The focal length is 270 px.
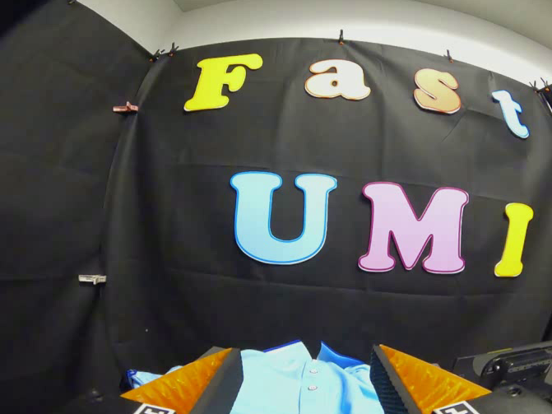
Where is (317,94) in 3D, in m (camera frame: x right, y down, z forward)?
(0.138, -0.477, 0.881)

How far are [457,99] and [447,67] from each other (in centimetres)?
21.0

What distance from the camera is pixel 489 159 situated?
74.1 cm

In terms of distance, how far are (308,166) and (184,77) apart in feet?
2.40

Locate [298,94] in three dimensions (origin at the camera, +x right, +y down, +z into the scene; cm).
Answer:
(6.7, -47.8, 89.1)

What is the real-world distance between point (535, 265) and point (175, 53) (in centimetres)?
193.5

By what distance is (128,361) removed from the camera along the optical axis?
78.1 cm

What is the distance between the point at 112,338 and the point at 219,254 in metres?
0.65

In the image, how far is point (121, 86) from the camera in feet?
2.87

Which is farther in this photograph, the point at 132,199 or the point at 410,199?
the point at 132,199

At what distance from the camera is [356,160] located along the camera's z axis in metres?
0.83

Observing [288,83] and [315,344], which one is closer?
[315,344]

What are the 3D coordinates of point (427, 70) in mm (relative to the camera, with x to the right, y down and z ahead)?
(595, -689, 831)

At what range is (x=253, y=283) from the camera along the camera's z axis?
0.82m

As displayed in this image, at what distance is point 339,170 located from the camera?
83.3cm

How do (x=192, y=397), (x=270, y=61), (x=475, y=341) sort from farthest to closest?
1. (x=270, y=61)
2. (x=475, y=341)
3. (x=192, y=397)

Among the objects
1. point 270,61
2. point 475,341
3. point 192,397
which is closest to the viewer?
point 192,397

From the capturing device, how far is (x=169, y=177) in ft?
2.99

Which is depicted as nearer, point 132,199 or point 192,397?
point 192,397

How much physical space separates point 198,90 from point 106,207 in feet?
2.06

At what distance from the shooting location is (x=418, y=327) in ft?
2.31

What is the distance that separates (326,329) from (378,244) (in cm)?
36.3

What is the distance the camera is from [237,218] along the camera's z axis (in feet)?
2.81
